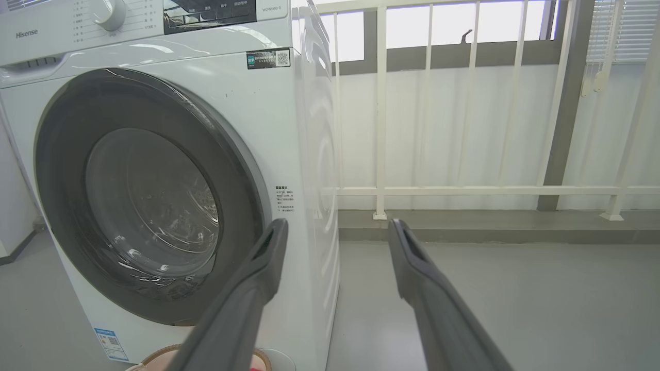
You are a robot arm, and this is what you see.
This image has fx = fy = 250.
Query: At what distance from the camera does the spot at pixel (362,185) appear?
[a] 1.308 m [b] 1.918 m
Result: [a]
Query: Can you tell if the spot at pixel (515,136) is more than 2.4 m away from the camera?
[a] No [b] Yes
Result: [a]
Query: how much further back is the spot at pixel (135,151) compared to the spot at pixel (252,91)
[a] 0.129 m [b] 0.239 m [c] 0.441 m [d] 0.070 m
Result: [a]
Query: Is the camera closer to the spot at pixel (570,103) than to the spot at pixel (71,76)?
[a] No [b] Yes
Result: [a]
